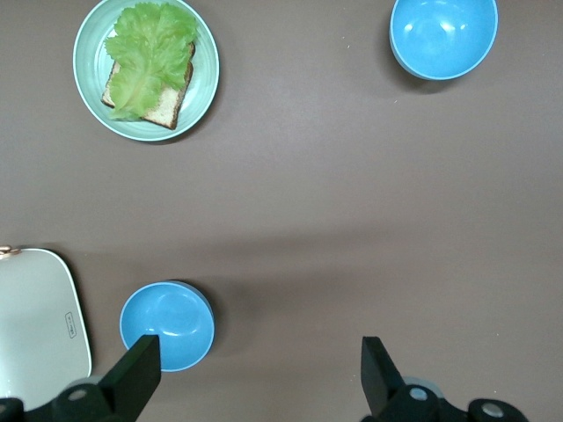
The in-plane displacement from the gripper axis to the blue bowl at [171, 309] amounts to 0.17 metres to the left and 0.12 metres down.
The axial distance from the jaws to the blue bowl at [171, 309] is 0.35 metres.
